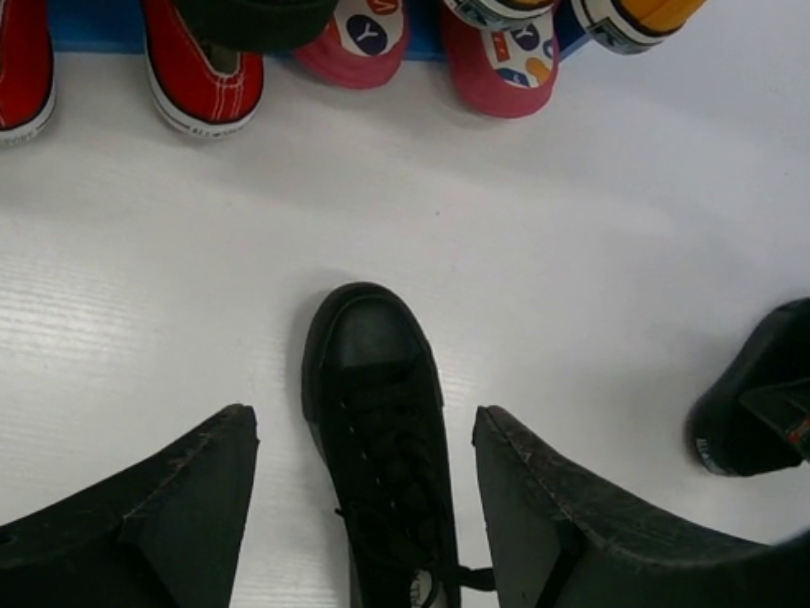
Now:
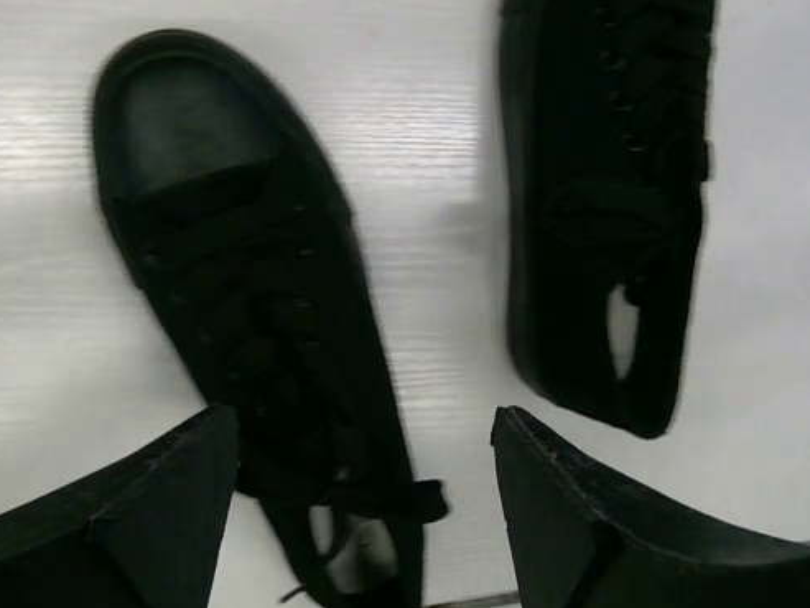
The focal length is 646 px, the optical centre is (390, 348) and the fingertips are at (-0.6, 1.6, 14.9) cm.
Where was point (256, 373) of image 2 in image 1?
[395, 480]
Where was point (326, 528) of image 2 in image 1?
[425, 586]
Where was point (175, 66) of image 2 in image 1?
[376, 303]
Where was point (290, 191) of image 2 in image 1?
[420, 379]
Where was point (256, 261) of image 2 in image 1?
[402, 414]
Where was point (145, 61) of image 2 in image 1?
[362, 298]
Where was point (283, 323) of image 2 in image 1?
[413, 452]
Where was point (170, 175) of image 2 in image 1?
[361, 359]
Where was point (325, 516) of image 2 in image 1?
[426, 578]
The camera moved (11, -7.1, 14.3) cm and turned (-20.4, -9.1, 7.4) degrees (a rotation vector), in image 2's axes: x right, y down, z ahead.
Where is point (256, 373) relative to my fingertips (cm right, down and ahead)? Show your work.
Same point in image 1: (395, 480)
Lens distortion: small
Without the rotation = (395, 480) rotated by (20.4, 9.1, -7.4) degrees = (501, 239)
Disparity in x = 501 - 256 = 245 px
Pixels from centre = 501 - 390 = 111 px
Depth = (focal length * move right - pixels from centre * move ahead) / disparity = (646 * 11 - 111 * 14.3) / 245 = (7106 - 1587.3) / 245 = 5518.7 / 245 = 22.5 cm
Right of the camera = (x - centre x) * depth / focal length = (256 - 390) * 22.5 / 646 = -4.7 cm
Down from the camera = (y - centre y) * depth / focal length = (373 - 348) * 22.5 / 646 = 0.9 cm
From the fingertips = (right, down, depth) - fingertips = (-4.7, 0.9, 22.5) - (-0.6, 1.6, 14.9) = (-4.1, -0.7, 7.6) cm
If I closed now, would that point be between the fingertips? no
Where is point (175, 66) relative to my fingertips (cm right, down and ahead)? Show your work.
Same point in image 1: (376, 303)
Lens distortion: small
Without the rotation = (376, 303) rotated by (20.4, 9.1, -7.4) degrees = (461, 49)
Disparity in x = 461 - 175 = 286 px
Pixels from centre = 461 - 390 = 71 px
Depth = (focal length * move right - pixels from centre * move ahead) / disparity = (646 * 11 - 71 * 14.3) / 286 = (7106 - 1015.3) / 286 = 6090.7 / 286 = 21.3 cm
Right of the camera = (x - centre x) * depth / focal length = (175 - 390) * 21.3 / 646 = -7.1 cm
Down from the camera = (y - centre y) * depth / focal length = (66 - 348) * 21.3 / 646 = -9.3 cm
From the fingertips = (right, down, depth) - fingertips = (-7.1, -9.3, 21.3) - (-0.6, 1.6, 14.9) = (-6.5, -10.9, 6.4) cm
If I closed now, would that point be between the fingertips? no
